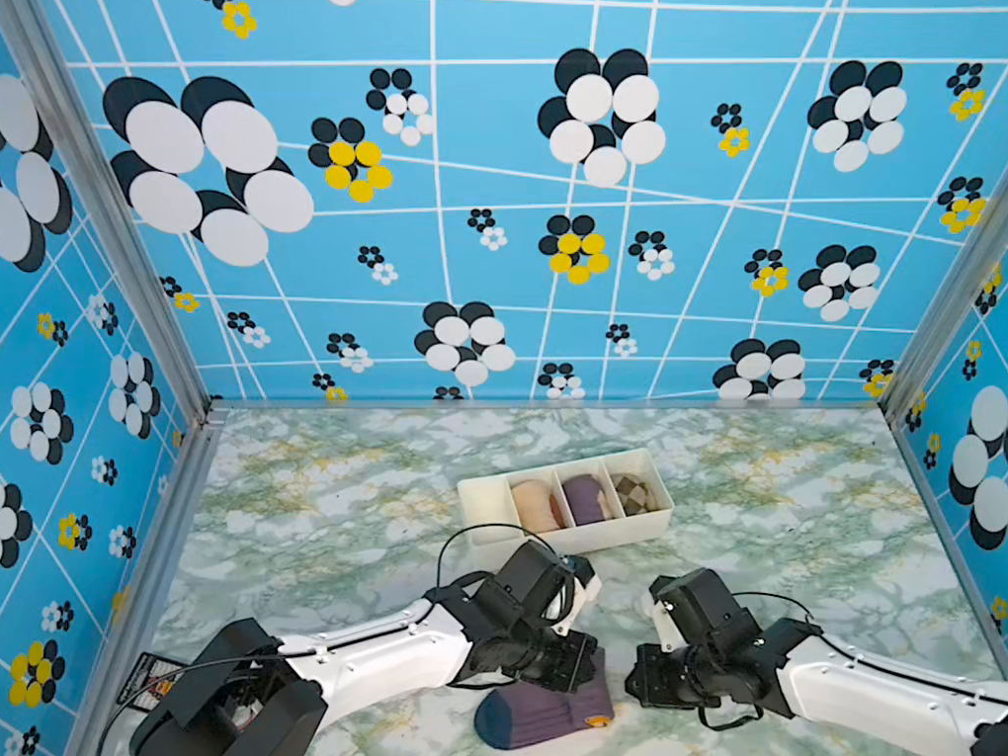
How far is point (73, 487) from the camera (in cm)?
91.6
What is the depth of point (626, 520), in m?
1.003
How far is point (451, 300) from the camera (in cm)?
111.9
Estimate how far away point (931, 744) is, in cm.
51.5
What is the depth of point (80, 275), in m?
0.942
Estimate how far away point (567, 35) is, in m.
0.835
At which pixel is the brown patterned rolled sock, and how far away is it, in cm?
(631, 490), 104.8 cm
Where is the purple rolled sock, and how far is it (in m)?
(582, 491), 1.050 m
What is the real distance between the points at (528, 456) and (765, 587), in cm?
40.4
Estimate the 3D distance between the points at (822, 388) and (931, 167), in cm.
39.3
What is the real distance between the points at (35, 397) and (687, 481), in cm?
88.2
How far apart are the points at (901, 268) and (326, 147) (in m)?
0.827
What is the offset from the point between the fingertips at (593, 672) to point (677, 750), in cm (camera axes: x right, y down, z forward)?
10.1, 9.6, 1.0
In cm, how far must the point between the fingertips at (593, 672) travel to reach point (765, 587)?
30.4
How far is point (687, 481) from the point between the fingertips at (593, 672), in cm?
38.9
